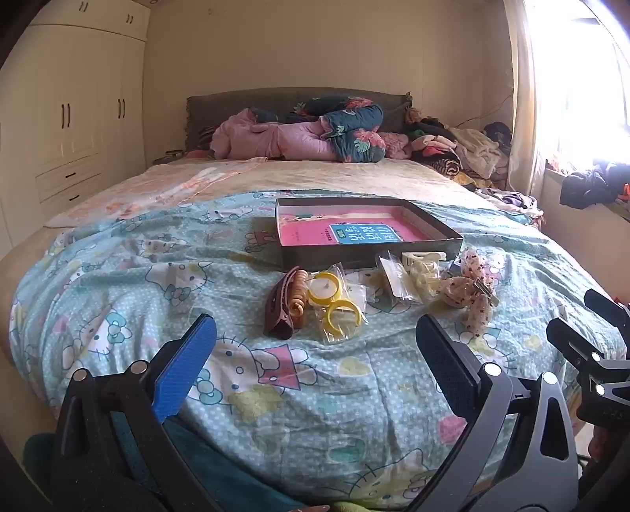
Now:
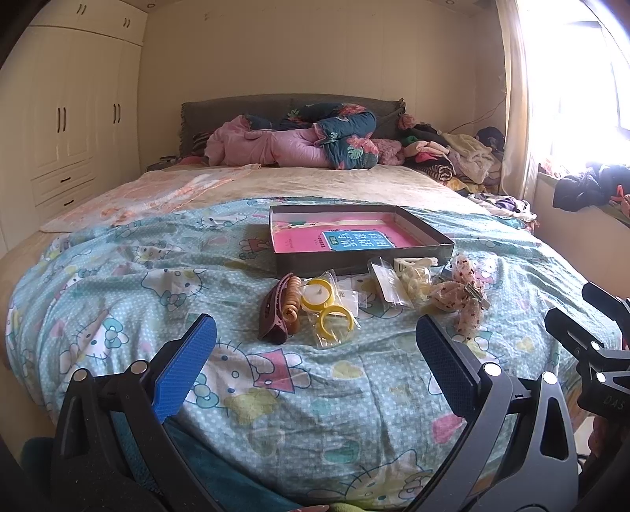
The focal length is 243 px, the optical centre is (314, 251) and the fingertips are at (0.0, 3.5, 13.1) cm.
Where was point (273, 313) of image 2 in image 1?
[279, 308]
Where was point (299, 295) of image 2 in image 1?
[305, 289]
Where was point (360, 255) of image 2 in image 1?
[368, 248]
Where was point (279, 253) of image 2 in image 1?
[285, 246]
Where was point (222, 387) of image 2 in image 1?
[226, 383]
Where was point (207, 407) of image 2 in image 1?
[210, 404]
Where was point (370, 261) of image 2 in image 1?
[378, 255]
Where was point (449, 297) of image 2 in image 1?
[458, 292]
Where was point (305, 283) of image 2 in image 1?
[312, 277]
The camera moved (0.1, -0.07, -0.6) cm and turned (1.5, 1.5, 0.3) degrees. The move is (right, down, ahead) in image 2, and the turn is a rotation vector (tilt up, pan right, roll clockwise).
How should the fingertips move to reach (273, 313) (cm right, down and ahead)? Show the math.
Same point in image 1: (279, 308)
Lens distortion: small
With the camera's turn undone = (279, 308) rotated by (-1.5, -1.5, -0.3) degrees = (273, 315)
Disparity in y = 315 − 313 = 2 px, too small to triangulate
Estimated depth ≈ 23.4 cm
Right of the camera ≈ -4.0 cm
Down from the camera ≈ 6.3 cm
From the fingertips = (right, down, depth) − fingertips = (-4.0, 6.3, 23.4) − (0.0, 3.5, 13.1) = (-4.0, 2.8, 10.3) cm
Would the fingertips close on that exact spot? no
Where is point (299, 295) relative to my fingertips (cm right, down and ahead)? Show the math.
Same point in image 1: (305, 289)
Lens distortion: small
With the camera's turn undone = (305, 289) rotated by (-1.5, -1.5, -0.3) degrees = (299, 296)
Disparity in y = 296 − 295 = 1 px, too small to triangulate
Estimated depth ≈ 27.3 cm
Right of the camera = (x − centre x) × depth ÷ focal length = (299 − 314) × 27.3 ÷ 243 = -1.7 cm
Down from the camera = (y − centre y) × depth ÷ focal length = (295 − 251) × 27.3 ÷ 243 = 4.9 cm
From the fingertips = (right, down, depth) − fingertips = (-1.7, 4.9, 27.3) − (0.0, 3.5, 13.1) = (-1.7, 1.4, 14.2) cm
Would the fingertips close on that exact spot? no
